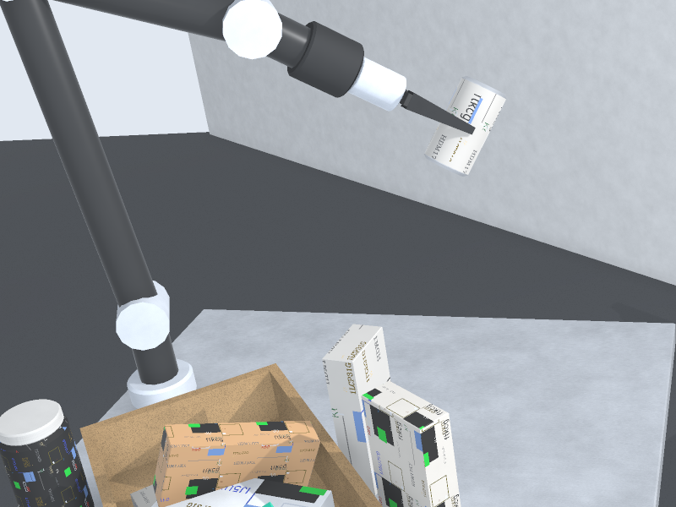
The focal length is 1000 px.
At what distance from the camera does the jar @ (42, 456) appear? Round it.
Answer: around 1.1 metres
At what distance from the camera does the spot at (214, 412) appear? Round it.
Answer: around 1.3 metres
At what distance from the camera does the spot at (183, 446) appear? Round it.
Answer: around 1.1 metres
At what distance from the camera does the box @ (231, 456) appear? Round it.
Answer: around 1.1 metres
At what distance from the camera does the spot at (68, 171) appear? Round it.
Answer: around 1.3 metres
